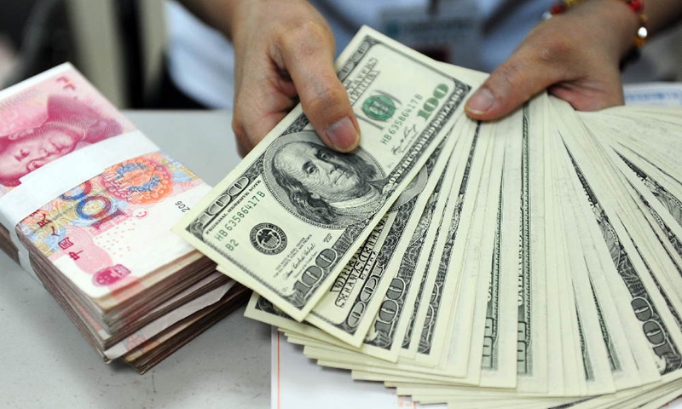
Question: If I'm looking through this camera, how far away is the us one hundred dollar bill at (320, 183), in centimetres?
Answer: About 45.0 centimeters

